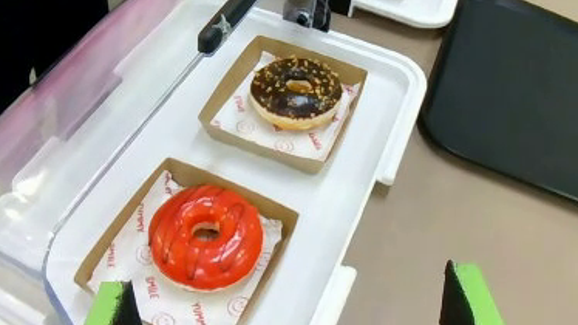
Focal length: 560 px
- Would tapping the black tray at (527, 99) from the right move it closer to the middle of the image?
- yes
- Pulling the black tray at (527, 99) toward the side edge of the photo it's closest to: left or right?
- right
